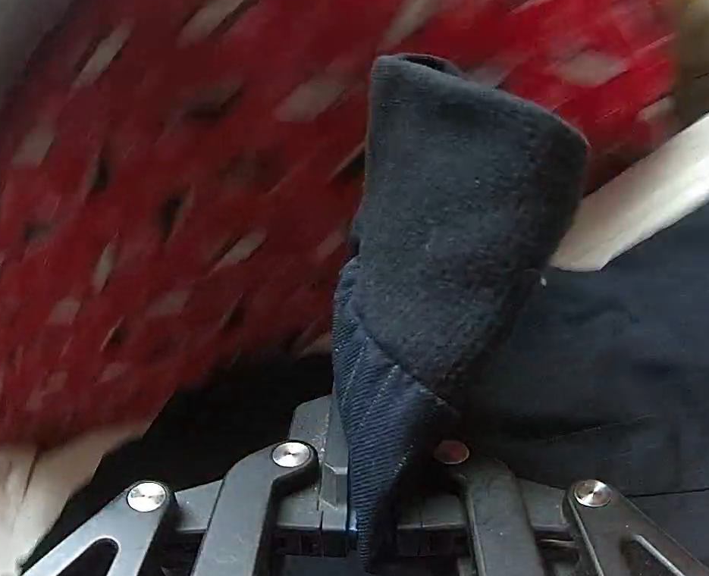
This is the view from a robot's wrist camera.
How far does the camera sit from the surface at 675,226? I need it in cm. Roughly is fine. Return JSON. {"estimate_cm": 23}
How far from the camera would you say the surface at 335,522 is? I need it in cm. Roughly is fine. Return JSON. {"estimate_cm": 8}
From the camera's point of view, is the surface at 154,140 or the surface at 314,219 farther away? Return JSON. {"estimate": "surface at 314,219"}
